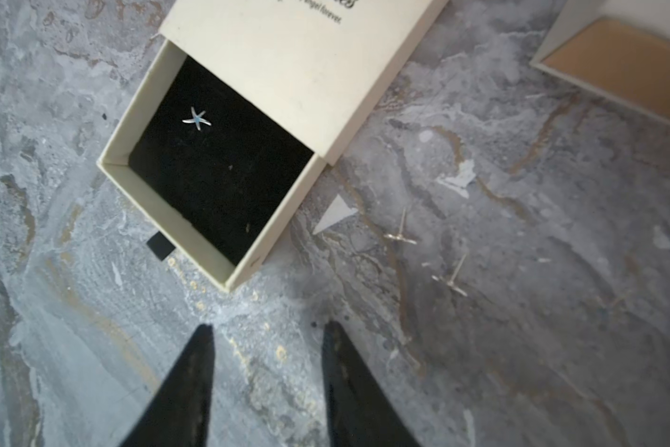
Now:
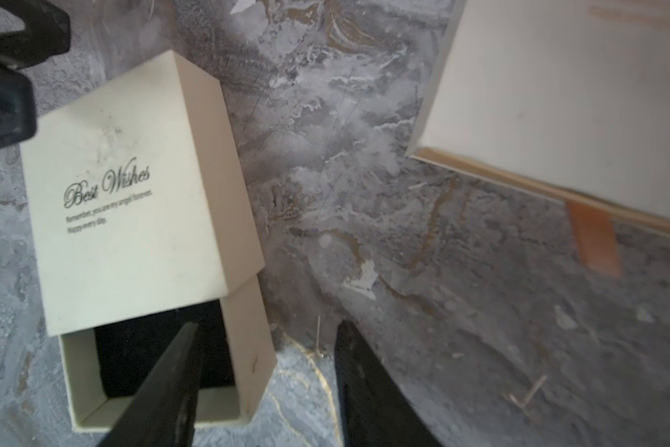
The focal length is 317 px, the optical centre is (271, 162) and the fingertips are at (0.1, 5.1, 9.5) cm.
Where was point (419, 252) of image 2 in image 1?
[524, 158]
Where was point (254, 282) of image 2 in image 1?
[339, 165]
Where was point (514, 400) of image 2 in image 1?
[594, 308]
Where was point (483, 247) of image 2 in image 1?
[592, 162]
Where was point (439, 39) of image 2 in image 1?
out of view
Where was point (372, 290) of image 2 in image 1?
[466, 189]
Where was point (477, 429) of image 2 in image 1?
[549, 330]
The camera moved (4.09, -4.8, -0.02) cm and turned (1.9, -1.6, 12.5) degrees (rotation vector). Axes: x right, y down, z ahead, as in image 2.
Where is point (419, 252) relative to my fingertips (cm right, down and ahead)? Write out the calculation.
In image 1: (524, 158)
Lens distortion: small
With the camera's turn undone = (524, 158) rotated by (-1.9, 1.6, -12.5) degrees = (532, 112)
Disparity in y = 112 − 252 = -140 px
Pixels from centre = 112 − 162 = -50 px
Depth = (focal length × move down − pixels from centre × move ahead) / disparity = (317 × (-4.8) − (-50) × (-0.02)) / (-140) = (-1521.6 − 1) / (-140) = -1522.6 / (-140) = 10.9 cm
Right of the camera ≈ 5.1 cm
Down from the camera ≈ 2.9 cm
From the fingertips = (right, down, depth) − fingertips = (5.1, 2.9, 10.9) − (0.1, 5.1, 9.5) = (5.0, -2.2, 1.4) cm
Between the fingers? no
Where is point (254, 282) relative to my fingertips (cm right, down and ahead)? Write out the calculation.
In image 1: (339, 165)
Lens distortion: small
With the camera's turn undone = (339, 165) rotated by (-1.9, 1.6, -12.5) degrees = (348, 160)
Disparity in y = 160 − 282 = -122 px
Pixels from centre = 160 − 162 = -2 px
Depth = (focal length × move down − pixels from centre × move ahead) / disparity = (317 × (-4.8) − (-2) × (-0.02)) / (-122) = (-1521.6 − 0.04) / (-122) = -1521.64 / (-122) = 12.5 cm
Right of the camera ≈ -0.7 cm
Down from the camera ≈ 4.4 cm
From the fingertips = (right, down, depth) − fingertips = (-0.7, 4.4, 12.5) − (0.1, 5.1, 9.5) = (-0.8, -0.7, 3.0) cm
Between the fingers? no
